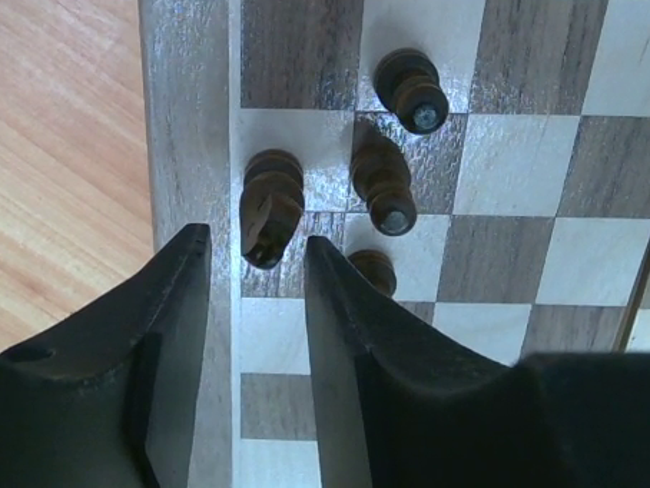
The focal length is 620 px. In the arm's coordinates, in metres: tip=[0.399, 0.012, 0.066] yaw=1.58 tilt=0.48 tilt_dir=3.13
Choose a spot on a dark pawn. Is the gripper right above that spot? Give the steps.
Dark pawn: pixel (413, 98)
Going straight down, the gripper lands at: (254, 244)
Offset right in the picture ≈ 0.034 m
Offset up in the picture ≈ 0.037 m
Picture right, in the arm's axes = (cos(yaw), sin(yaw)) = (cos(1.58), sin(1.58)) = (-0.009, 1.000)
Picture up, in the arm's axes = (-sin(yaw), cos(yaw)) = (-1.000, -0.009)
Move = offset right × picture right + offset up × picture up = 0.034 × (-0.009, 1.000) + 0.037 × (-1.000, -0.009) = (-0.037, 0.034) m
Goal = tip + move = (0.399, 0.012) + (-0.037, 0.034) = (0.362, 0.046) m
Length of the move = √((-0.037)² + 0.034²) = 0.050 m
Lined up (within 0.02 m)? 0.050 ≥ 0.02, so no
